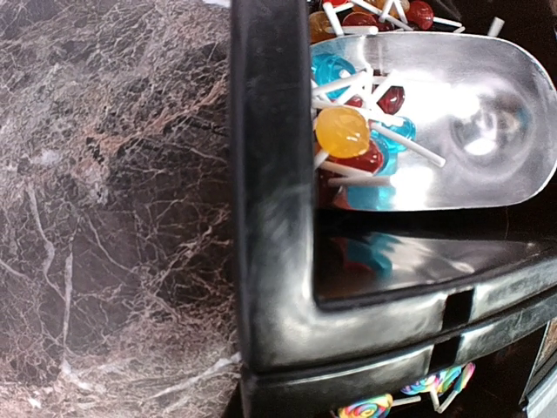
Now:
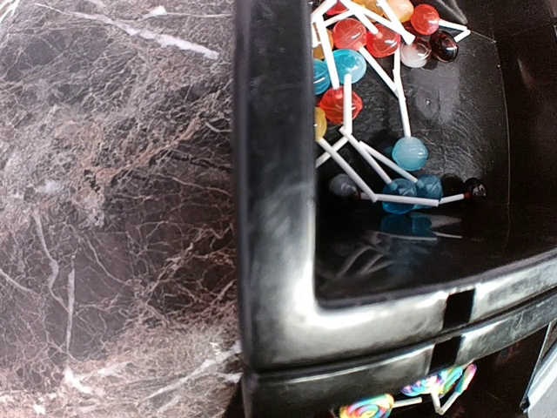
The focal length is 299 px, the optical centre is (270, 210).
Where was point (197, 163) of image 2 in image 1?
[220, 132]
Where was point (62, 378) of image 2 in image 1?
[58, 372]
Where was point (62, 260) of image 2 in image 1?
[58, 242]
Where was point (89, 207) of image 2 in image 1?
[91, 181]
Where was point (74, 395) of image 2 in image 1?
[72, 391]
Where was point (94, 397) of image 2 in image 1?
[94, 394]
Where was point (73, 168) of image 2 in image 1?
[74, 136]
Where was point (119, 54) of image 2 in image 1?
[133, 7]
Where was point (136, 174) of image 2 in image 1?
[147, 143]
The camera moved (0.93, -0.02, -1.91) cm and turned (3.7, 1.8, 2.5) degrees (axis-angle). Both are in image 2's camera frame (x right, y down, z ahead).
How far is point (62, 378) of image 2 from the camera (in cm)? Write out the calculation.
Same point in image 1: (58, 372)
Lens distortion: too large to triangulate
Depth by eye: about 11.6 cm
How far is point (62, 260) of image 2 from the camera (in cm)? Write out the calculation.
Same point in image 1: (58, 242)
Lens distortion: too large to triangulate
Depth by eye: about 11.6 cm
